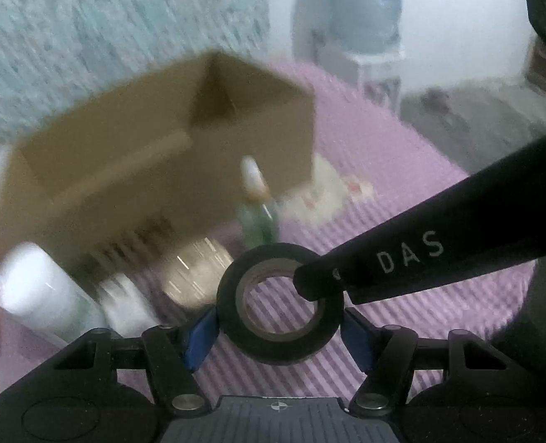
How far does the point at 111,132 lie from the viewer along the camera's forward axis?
35.3 cm

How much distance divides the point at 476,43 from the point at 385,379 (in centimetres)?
203.8

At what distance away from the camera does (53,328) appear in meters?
0.160

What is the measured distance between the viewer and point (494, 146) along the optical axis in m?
1.100

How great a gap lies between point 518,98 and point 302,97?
2162 millimetres

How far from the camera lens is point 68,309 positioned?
6.57 inches

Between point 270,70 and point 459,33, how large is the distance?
162.6cm

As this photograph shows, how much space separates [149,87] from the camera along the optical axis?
1.145 feet

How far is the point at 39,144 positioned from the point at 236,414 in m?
0.398

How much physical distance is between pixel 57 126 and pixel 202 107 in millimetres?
202

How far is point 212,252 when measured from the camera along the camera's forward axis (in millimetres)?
220

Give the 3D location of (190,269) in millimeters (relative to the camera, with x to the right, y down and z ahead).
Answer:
(-58, 33, 212)

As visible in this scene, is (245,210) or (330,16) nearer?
(245,210)

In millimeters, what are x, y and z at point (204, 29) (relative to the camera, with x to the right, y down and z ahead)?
(-213, -595, 813)

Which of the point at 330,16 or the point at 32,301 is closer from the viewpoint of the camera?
the point at 32,301

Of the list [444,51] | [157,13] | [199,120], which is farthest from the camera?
[444,51]

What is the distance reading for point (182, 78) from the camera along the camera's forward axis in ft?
1.200

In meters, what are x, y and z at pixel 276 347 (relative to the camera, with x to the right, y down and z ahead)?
(0.001, 0.055, 0.128)

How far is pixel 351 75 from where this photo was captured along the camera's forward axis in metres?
0.939

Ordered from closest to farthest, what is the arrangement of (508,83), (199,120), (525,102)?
(199,120), (525,102), (508,83)

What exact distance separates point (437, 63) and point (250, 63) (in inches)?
58.59

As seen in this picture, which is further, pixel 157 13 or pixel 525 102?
pixel 525 102

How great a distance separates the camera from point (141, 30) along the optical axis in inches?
28.51
